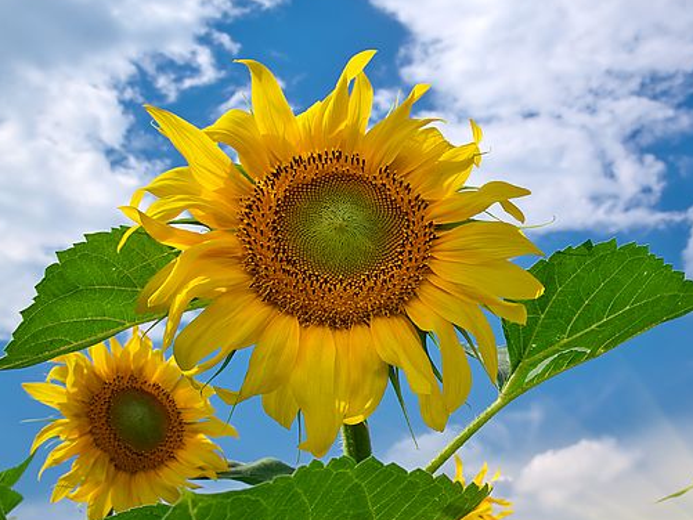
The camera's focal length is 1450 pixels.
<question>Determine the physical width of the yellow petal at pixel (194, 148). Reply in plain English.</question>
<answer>A gripper closing on the yellow petal at pixel (194, 148) needs an opening of about 2.0 cm.</answer>
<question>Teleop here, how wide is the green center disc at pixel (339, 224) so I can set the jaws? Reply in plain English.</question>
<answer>The green center disc at pixel (339, 224) is roughly 7.6 cm across.</answer>
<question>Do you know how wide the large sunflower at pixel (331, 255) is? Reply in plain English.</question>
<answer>From the image, the width of the large sunflower at pixel (331, 255) is estimated at 24.8 cm.</answer>
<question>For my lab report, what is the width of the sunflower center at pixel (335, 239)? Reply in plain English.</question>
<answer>The sunflower center at pixel (335, 239) has a width of 12.2 cm.</answer>
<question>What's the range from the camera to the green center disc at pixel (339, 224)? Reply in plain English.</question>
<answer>The z-distance from the camera to the green center disc at pixel (339, 224) is 93.4 cm.</answer>
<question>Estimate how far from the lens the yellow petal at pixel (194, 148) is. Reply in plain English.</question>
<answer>The yellow petal at pixel (194, 148) is at a depth of 88.7 cm.</answer>
